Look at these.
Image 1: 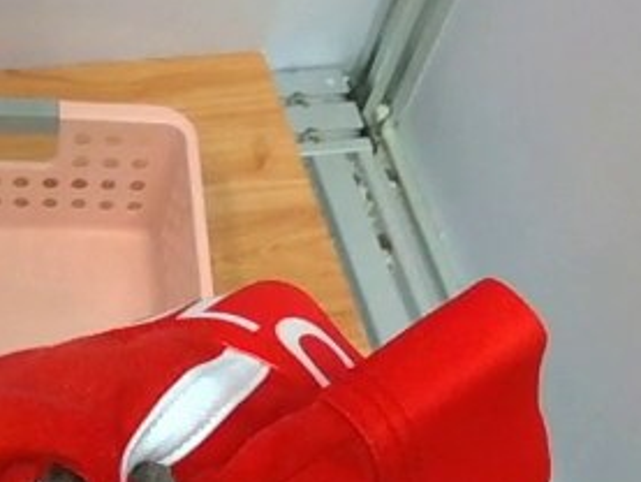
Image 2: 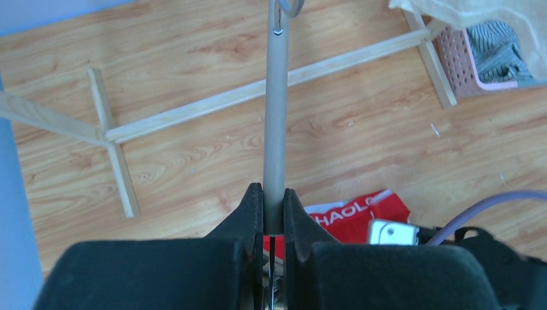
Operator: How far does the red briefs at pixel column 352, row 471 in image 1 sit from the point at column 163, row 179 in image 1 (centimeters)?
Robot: 37.3 centimetres
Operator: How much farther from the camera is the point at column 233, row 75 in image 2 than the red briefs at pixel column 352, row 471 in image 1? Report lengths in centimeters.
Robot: 36.9 centimetres
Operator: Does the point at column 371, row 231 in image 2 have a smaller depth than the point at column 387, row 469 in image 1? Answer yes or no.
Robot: no
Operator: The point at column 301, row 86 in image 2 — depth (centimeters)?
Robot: 51.1 centimetres
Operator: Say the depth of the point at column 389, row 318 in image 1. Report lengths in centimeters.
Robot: 57.1 centimetres
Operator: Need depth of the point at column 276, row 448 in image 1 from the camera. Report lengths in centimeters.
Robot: 13.9 centimetres
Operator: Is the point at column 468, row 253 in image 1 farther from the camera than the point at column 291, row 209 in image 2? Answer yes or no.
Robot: yes
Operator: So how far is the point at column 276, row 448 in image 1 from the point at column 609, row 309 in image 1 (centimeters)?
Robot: 39.5 centimetres
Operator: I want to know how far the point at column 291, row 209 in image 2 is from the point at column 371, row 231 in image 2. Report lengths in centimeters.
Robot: 23.3 centimetres
